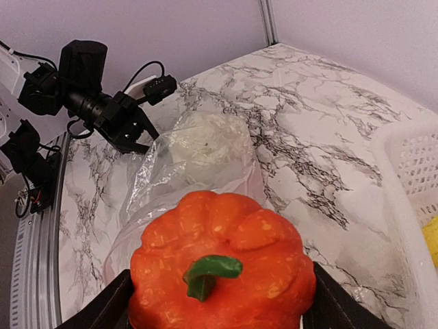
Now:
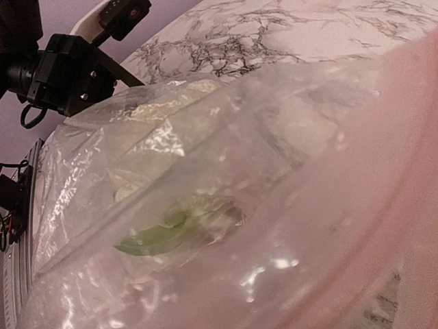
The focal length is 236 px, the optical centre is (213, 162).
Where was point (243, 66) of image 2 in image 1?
[260, 134]
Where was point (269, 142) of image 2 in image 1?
[265, 190]
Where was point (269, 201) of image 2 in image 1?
hidden
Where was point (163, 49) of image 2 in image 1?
[200, 95]
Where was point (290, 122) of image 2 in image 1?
[280, 181]
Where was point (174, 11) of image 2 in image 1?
[212, 59]
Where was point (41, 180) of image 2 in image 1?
[73, 168]
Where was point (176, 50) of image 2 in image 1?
[212, 101]
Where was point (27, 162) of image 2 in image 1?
[58, 148]
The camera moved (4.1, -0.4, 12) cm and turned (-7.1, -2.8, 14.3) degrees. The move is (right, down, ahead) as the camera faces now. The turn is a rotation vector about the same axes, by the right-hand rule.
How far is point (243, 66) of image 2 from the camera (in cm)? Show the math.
In image 1: (260, 134)
Lens distortion: too large to triangulate
Depth ≈ 25.0 cm
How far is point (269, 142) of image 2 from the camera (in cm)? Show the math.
In image 1: (265, 190)
Lens distortion: small
Without the rotation = (265, 190) rotated by (7.1, 2.8, -14.3) degrees = (279, 146)
Shift in x = 279 − 269 = 10 px
Pixels from centre = 279 − 213 = 66 px
Depth = (focal length × move right − pixels from centre × move ahead) ÷ shift = (236 × 4.1 − 66 × 12) ÷ 10 = (967.6 − 792) ÷ 10 = 175.6 ÷ 10 = 17.6 cm
